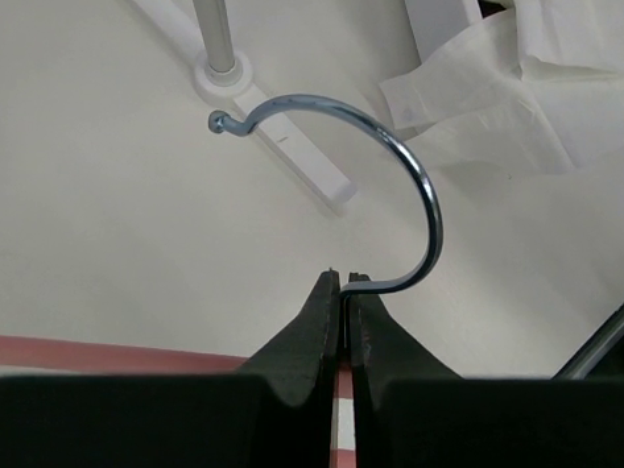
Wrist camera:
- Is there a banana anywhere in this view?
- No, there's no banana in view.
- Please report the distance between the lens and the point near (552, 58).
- 13.9 in
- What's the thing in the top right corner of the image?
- It looks like thin, crumpled white paper or tissue.
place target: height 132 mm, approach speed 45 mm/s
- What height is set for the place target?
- 132 mm
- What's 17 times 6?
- 102
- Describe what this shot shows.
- A dark gripper holds a curved, shiny metal hook above a pale surface, with a white bar and post, some white paper-like sheets and a reddish stripe in view.
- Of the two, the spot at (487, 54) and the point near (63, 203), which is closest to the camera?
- The spot at (487, 54)
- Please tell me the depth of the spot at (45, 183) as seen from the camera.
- 19.2 in
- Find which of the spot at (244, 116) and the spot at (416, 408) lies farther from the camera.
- The spot at (244, 116)
